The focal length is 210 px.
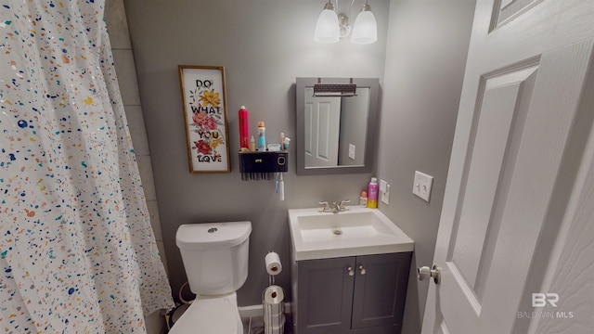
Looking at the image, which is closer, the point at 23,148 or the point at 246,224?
the point at 23,148

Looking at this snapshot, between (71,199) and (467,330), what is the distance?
1.21m

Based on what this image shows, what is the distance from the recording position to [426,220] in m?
1.03

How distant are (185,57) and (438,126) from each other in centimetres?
138

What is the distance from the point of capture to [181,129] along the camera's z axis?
134 cm

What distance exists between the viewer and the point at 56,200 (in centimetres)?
61

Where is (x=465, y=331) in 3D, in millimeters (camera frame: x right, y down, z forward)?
(471, 461, 601)

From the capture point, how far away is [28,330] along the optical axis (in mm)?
539

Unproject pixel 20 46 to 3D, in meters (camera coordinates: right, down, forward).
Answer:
(-0.69, -0.30, 0.53)

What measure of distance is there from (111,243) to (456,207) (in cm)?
118

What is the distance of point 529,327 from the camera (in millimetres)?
428

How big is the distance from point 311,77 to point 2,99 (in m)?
1.22

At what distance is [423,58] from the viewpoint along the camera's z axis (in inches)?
40.0

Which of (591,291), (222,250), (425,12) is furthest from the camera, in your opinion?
(222,250)

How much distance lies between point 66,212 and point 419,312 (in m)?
1.52

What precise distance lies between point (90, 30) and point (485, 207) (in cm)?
138

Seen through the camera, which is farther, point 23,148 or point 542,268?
point 23,148

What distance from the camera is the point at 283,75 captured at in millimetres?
1333

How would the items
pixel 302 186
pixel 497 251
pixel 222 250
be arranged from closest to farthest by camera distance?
pixel 497 251 → pixel 222 250 → pixel 302 186

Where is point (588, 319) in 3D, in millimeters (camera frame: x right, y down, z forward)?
(449, 235, 330)

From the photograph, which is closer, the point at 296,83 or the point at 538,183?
the point at 538,183

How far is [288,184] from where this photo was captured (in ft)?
4.88

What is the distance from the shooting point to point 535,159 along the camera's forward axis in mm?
415
